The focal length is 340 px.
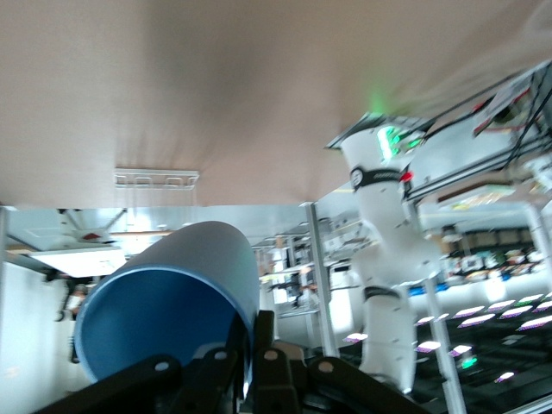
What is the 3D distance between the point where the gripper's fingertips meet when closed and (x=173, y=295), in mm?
68

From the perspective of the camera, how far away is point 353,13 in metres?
0.474

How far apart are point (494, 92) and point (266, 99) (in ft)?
1.703

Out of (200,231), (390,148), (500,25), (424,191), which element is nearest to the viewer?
(200,231)

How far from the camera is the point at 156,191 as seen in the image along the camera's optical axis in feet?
3.549

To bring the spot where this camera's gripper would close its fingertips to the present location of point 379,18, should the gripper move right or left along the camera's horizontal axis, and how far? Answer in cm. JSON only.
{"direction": "right", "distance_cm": 16.0}

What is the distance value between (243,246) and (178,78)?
1.573ft

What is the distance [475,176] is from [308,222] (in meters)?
0.804

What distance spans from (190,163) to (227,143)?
15.5 centimetres

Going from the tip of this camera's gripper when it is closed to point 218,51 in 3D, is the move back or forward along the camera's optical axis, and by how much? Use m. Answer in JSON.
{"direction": "forward", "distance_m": 0.354}

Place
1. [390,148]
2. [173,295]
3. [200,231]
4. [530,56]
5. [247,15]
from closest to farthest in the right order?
1. [200,231]
2. [173,295]
3. [247,15]
4. [530,56]
5. [390,148]

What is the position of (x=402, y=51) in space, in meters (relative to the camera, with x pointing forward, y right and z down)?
(0.566, 0.212, -0.269)

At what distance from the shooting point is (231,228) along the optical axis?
0.654 ft

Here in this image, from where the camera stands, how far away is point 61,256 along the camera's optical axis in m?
2.216

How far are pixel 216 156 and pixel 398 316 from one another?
23.79 inches

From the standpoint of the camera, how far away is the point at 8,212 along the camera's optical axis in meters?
1.094

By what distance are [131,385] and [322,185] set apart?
1.205m

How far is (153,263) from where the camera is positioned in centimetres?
12.7

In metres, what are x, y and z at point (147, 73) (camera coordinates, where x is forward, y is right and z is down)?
(0.547, -0.215, -0.222)

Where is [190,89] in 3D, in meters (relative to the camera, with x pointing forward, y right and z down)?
(0.602, -0.159, -0.216)

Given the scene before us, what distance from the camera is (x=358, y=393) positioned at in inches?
3.77

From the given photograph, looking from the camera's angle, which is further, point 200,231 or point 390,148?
point 390,148

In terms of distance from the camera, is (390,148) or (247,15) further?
(390,148)

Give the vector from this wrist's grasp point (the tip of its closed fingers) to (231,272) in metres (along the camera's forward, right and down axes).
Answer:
(-0.018, -0.010, -0.032)

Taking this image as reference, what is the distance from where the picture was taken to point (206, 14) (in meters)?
0.445

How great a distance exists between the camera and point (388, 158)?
0.835 meters

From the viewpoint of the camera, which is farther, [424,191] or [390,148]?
[424,191]
